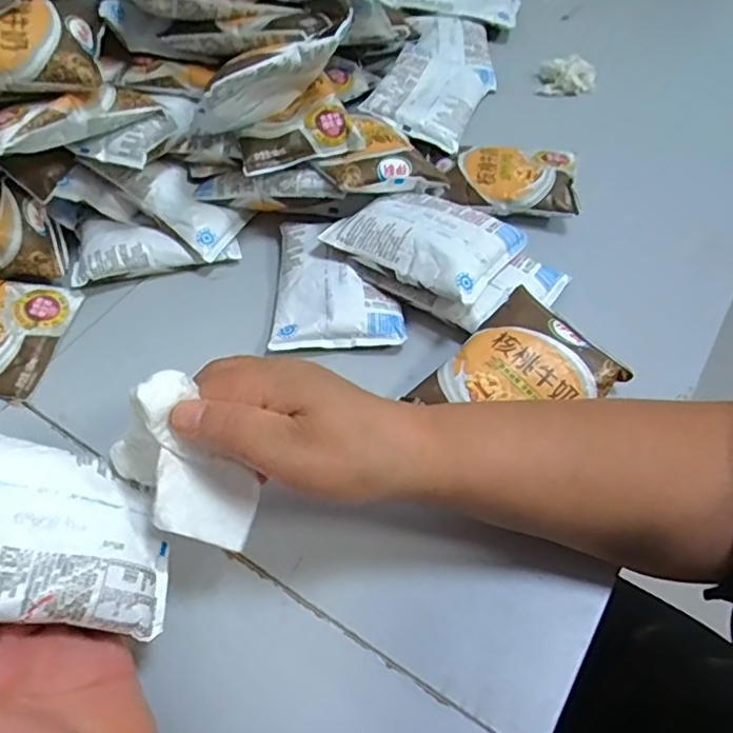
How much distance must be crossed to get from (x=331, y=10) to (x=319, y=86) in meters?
0.056

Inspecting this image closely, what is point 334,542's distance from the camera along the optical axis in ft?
1.181

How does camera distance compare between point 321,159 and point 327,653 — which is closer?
point 327,653

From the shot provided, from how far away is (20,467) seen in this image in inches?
11.40

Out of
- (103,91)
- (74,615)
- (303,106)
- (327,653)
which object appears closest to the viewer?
(74,615)

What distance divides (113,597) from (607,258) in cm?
126.3

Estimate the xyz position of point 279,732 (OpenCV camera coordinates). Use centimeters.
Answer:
(-4.3, 18.3, 30.4)

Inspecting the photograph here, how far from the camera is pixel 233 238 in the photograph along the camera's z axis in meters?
0.500

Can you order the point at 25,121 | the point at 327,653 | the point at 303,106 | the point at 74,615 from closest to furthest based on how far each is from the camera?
the point at 74,615, the point at 327,653, the point at 25,121, the point at 303,106

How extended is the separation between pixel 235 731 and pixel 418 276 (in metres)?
0.293

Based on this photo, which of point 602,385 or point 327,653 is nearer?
point 327,653

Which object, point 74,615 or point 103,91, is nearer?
point 74,615

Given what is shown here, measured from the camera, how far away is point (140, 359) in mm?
460

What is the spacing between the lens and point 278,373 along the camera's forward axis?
0.948 ft

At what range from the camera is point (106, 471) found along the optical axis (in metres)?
0.319

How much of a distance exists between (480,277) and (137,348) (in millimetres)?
263

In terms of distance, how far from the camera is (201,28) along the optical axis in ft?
1.513

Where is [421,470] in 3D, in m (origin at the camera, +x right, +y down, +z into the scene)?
(0.026, 0.048, 0.282)

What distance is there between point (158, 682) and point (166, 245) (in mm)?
314

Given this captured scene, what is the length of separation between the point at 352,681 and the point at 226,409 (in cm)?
16.0

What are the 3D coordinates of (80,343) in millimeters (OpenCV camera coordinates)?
(-216, -17, 460)

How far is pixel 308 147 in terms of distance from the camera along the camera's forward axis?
0.463 m

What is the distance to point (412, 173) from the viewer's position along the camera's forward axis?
18.67 inches
